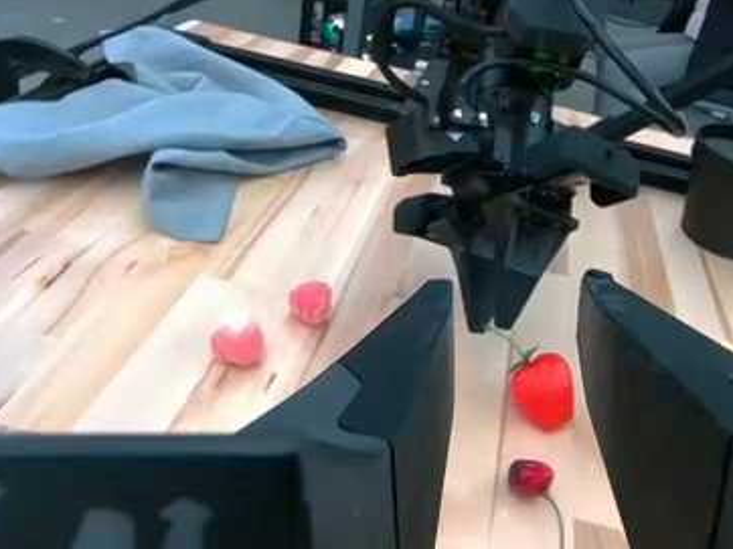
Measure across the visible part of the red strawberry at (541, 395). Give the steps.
Physical size ~ 4.3 cm
Edges: (541, 355), (541, 428)
Size in pixels = 428 - 355 = 73 px
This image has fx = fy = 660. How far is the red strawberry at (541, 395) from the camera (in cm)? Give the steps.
Distance = focal length * physical size / size in pixels = 660 * 4.3 / 73 = 38.9 cm
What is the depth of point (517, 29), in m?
0.388
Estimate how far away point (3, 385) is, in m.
0.347
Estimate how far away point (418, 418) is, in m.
0.067
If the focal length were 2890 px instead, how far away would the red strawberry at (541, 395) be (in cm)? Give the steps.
Distance = focal length * physical size / size in pixels = 2890 * 4.3 / 73 = 170.2 cm
